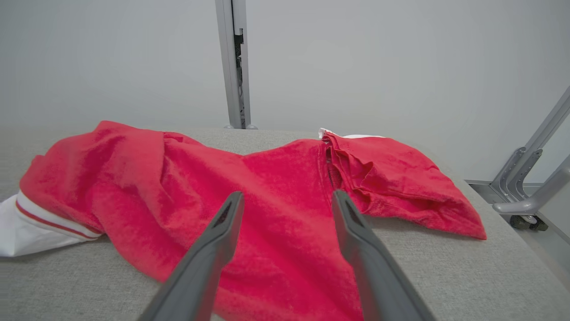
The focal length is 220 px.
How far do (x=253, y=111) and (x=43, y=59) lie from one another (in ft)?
2.004

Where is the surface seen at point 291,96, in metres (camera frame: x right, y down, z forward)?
(0.028, -0.191, 0.666)

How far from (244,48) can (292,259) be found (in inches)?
22.61

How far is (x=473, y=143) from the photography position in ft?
2.415

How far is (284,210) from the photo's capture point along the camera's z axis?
19.8 centimetres

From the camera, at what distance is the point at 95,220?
18.8 cm

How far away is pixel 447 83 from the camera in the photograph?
2.056 feet

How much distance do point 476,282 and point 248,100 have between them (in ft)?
2.074

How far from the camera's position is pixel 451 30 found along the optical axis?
1.804ft

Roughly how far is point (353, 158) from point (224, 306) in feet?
0.578

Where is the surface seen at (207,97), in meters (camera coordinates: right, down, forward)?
(-0.225, -0.186, 0.660)

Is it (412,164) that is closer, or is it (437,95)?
(412,164)

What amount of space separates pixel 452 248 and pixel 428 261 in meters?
0.038

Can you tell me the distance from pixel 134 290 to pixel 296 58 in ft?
1.967

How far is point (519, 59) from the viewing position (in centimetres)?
57.6

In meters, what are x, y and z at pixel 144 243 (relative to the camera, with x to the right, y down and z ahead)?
(-0.113, 0.068, 0.178)

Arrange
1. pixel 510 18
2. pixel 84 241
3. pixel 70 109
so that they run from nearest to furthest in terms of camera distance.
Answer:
pixel 84 241 < pixel 510 18 < pixel 70 109

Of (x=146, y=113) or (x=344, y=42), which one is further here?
(x=146, y=113)

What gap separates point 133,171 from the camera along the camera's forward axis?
0.641 ft

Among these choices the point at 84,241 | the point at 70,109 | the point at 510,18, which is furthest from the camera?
the point at 70,109

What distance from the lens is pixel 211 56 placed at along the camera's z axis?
59.6cm

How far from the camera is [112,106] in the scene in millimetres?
673

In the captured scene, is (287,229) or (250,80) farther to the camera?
(250,80)
